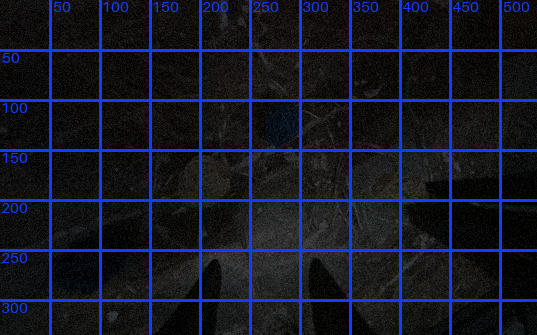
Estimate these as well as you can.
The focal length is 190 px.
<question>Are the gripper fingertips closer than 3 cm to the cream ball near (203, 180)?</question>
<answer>nope</answer>
